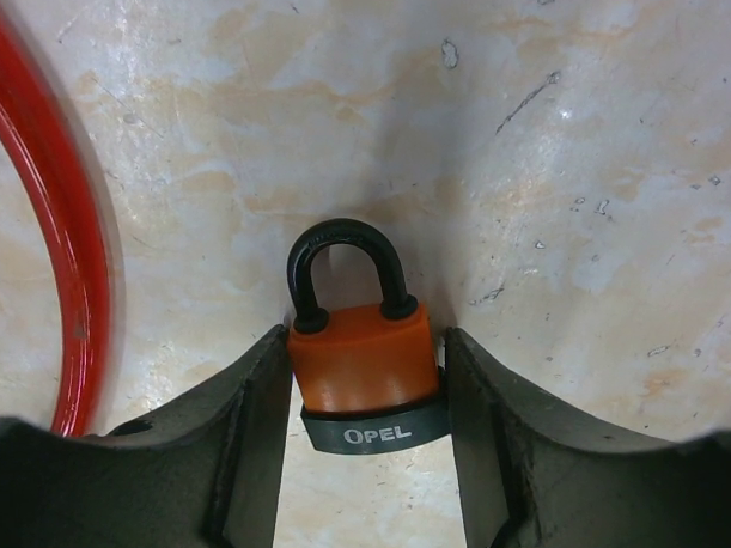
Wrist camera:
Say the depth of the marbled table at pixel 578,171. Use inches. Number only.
5
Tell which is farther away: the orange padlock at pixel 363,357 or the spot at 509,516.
orange padlock at pixel 363,357
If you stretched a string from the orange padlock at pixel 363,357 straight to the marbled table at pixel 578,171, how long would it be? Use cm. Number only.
8
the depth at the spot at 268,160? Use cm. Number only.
12
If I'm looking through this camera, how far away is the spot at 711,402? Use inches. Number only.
6
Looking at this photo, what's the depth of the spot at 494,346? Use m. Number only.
0.15
